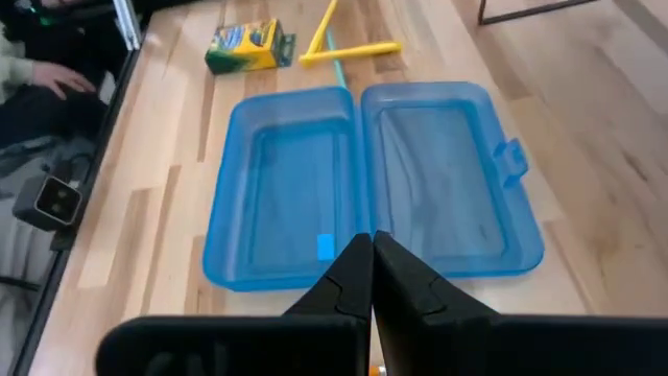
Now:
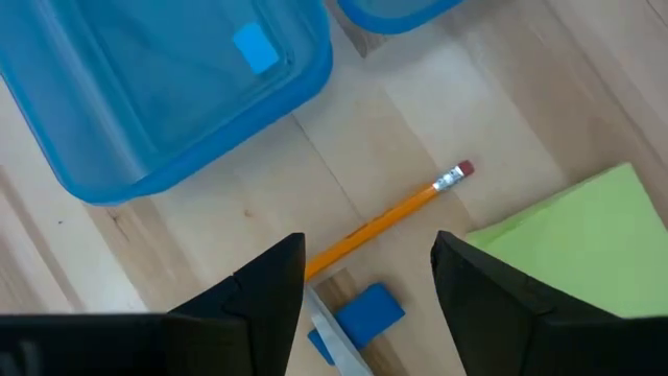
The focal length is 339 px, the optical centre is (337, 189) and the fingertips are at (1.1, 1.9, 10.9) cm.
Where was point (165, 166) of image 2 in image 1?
[247, 281]
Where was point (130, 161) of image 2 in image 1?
[231, 268]
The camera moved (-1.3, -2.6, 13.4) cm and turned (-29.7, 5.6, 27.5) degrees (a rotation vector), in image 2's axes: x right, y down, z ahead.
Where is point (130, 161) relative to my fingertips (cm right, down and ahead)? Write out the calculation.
Match in image 1: (231, 268)
Lens distortion: small
With the camera's turn undone = (231, 268) rotated by (29.7, -5.6, -27.5) degrees = (204, 144)
Disparity in x = 204 - 130 = 74 px
Pixels from centre = 204 - 337 = -133 px
Depth = (focal length * move right - pixels from centre * move ahead) / disparity = (339 * (-1.3) - (-133) * 13.4) / 74 = (-440.7 - (-1782.2)) / 74 = 1341.5 / 74 = 18.1 cm
Right of the camera = (x - centre x) * depth / focal length = (130 - 337) * 18.1 / 339 = -11.1 cm
Down from the camera = (y - centre y) * depth / focal length = (161 - 189) * 18.1 / 339 = -1.5 cm
From the fingertips = (right, down, depth) - fingertips = (-11.1, -1.5, 18.1) - (1.1, 1.9, 10.9) = (-12.2, -3.4, 7.2) cm
Between the fingers? no
